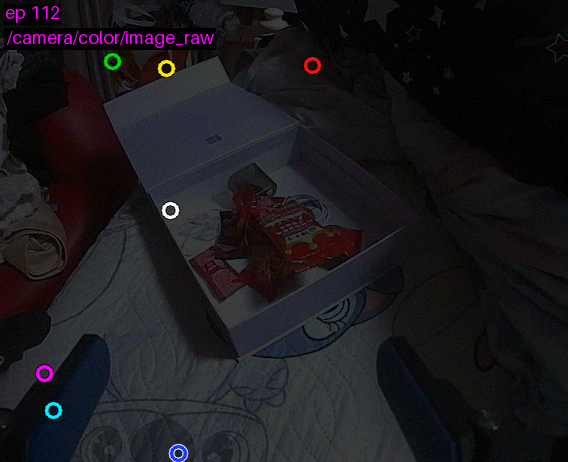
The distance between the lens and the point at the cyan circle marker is seven centimetres.
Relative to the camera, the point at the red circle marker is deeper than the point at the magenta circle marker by twenty-five centimetres.
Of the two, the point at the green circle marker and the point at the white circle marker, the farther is the point at the green circle marker.
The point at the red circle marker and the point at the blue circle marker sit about fifty-five centimetres from each other.
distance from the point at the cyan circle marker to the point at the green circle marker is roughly one hundred fifty centimetres
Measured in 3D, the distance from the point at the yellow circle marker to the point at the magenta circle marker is one hundred twenty-eight centimetres.
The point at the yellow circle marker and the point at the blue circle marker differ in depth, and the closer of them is the point at the blue circle marker.
